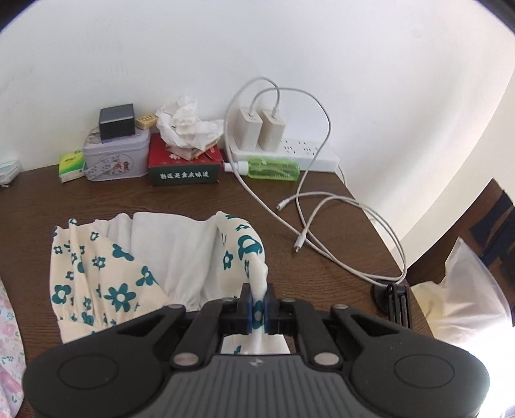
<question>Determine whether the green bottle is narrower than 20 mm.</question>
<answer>no</answer>
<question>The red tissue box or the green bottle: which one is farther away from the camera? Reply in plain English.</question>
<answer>Of the red tissue box and the green bottle, the more remote from the camera is the green bottle.</answer>
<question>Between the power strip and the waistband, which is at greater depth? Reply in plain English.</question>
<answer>Seen from the camera, of the power strip and the waistband the further one is the power strip.</answer>
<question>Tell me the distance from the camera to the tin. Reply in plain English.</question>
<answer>Seen from the camera, the tin lies at a depth of 288 mm.</answer>
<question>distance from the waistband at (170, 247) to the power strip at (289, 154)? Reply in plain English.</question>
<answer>The straight-line distance between the waistband and the power strip is 261 mm.</answer>
